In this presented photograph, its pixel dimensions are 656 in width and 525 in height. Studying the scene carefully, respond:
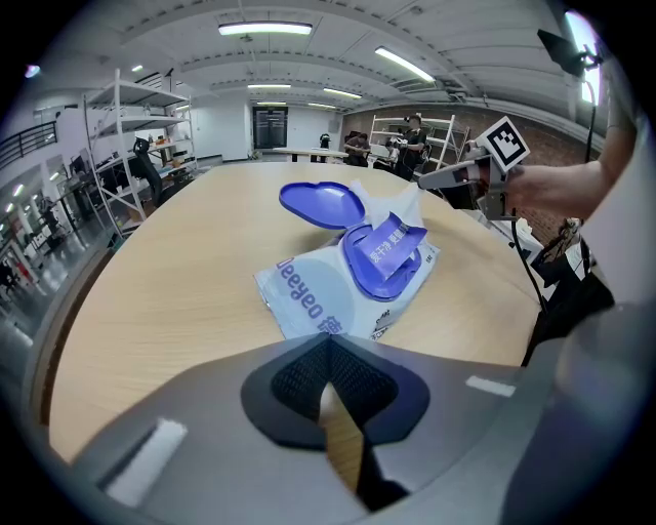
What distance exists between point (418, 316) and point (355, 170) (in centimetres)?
80.1

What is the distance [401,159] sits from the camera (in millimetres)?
2269

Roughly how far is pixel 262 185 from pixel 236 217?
21.1 cm

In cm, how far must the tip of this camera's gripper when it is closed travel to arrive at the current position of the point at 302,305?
3.5

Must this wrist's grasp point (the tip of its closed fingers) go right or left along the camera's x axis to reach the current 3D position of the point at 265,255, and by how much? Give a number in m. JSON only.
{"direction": "left", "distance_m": 0.083}

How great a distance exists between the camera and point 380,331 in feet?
0.428

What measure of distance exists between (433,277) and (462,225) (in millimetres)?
364

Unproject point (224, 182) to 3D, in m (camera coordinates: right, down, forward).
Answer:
(-0.328, -0.254, 0.419)

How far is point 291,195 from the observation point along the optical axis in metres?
0.164

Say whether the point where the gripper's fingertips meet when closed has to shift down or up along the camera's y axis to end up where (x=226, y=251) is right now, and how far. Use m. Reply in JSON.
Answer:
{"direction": "up", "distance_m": 0.064}

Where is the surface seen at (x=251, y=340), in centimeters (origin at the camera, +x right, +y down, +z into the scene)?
(-5.9, 6.5, 10.9)

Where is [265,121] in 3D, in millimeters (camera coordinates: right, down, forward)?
(-2196, -5081, 4320)

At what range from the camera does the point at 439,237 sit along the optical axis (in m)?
0.285

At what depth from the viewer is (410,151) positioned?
81.81 inches

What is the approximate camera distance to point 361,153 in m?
3.035

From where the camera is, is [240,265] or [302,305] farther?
[240,265]

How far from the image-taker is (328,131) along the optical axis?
5007mm

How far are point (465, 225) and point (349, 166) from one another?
2.227 feet

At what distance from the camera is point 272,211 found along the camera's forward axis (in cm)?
27.6

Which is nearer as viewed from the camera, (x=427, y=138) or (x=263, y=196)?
(x=263, y=196)

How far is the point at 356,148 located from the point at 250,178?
347.8 cm

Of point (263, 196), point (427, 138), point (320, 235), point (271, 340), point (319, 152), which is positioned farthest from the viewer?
point (427, 138)

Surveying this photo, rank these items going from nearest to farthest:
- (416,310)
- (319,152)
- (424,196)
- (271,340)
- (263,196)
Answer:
(271,340) < (416,310) < (263,196) < (424,196) < (319,152)

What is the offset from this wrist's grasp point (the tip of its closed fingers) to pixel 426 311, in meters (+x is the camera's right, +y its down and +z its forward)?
(0.100, 0.002, 0.035)

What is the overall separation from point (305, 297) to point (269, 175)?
52.9 centimetres

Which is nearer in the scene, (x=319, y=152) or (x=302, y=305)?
(x=302, y=305)

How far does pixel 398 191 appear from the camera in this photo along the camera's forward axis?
0.533 metres
